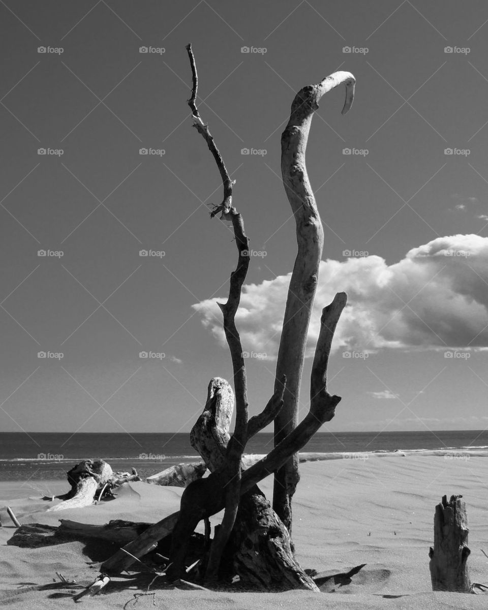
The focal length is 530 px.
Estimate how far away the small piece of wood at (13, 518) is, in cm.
650.4
